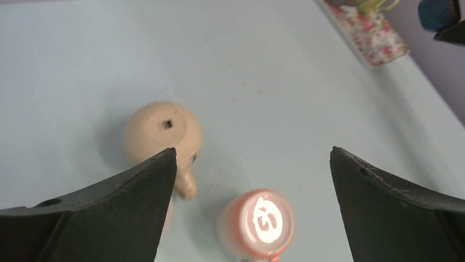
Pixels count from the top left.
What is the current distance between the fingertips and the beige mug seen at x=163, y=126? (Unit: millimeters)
201 mm

